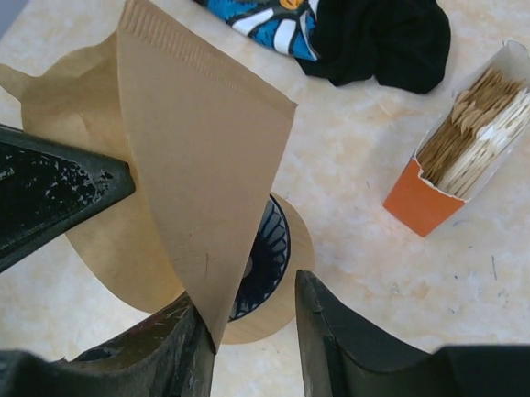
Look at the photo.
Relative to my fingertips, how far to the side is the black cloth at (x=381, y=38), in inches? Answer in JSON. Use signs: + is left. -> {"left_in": -5.1}
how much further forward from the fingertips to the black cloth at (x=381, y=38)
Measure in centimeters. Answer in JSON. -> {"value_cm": 35.9}
